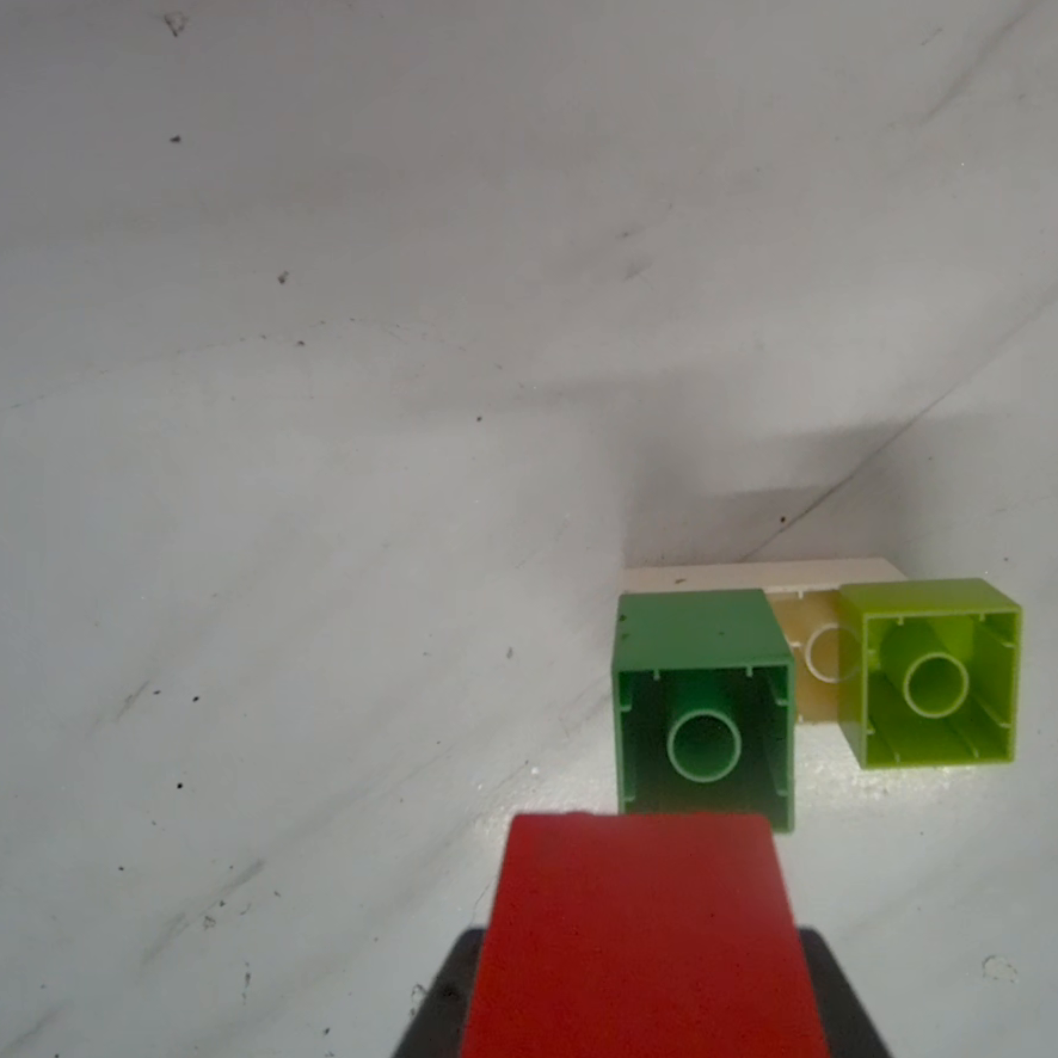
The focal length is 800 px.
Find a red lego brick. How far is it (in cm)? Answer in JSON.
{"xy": [650, 1019], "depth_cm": 7.2}
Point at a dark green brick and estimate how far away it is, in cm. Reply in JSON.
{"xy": [705, 712], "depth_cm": 13.9}
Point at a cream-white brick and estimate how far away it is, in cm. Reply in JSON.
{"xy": [764, 574], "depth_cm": 18.6}
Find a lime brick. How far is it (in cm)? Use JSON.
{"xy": [940, 674], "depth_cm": 16.1}
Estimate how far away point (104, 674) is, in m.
0.198
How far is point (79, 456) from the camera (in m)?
0.187
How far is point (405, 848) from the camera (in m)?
0.209
